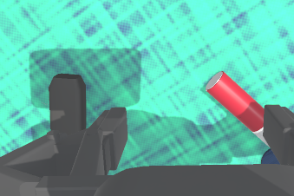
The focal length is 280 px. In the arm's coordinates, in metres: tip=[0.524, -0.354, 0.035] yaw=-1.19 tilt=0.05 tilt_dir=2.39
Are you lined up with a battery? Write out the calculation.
Battery: pixel (238, 102)
Going straight down, the gripper lands at: (194, 101)
Offset right in the picture ≈ 0.022 m
Offset up in the picture ≈ 0.005 m
Picture right, in the arm's axes = (cos(yaw), sin(yaw)) = (cos(-1.19), sin(-1.19)) = (0.372, -0.928)
Picture up, in the arm's axes = (-sin(yaw), cos(yaw)) = (0.928, 0.372)
Move = offset right × picture right + offset up × picture up = 0.022 × (0.372, -0.928) + 0.005 × (0.928, 0.372) = (0.013, -0.019) m
Goal = tip + move = (0.524, -0.354) + (0.013, -0.019) = (0.537, -0.373) m
Distance to move = √(0.013² + (-0.019)²) = 0.023 m
Lined up (within 0.02 m)? 0.023 ≥ 0.02, so no
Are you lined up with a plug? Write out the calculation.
Plug: pixel (68, 103)
Going straight down, the gripper lands at: (194, 101)
Offset right in the picture ≈ -0.069 m
Offset up in the picture ≈ 0.004 m
Picture right, in the arm's axes = (cos(yaw), sin(yaw)) = (cos(-1.19), sin(-1.19)) = (0.372, -0.928)
Picture up, in the arm's axes = (-sin(yaw), cos(yaw)) = (0.928, 0.372)
Move = offset right × picture right + offset up × picture up = -0.069 × (0.372, -0.928) + 0.004 × (0.928, 0.372) = (-0.022, 0.066) m
Goal = tip + move = (0.524, -0.354) + (-0.022, 0.066) = (0.502, -0.288) m
Distance to move = √((-0.022)² + 0.066²) = 0.070 m
Lined up (within 0.02 m)? 0.070 ≥ 0.02, so no
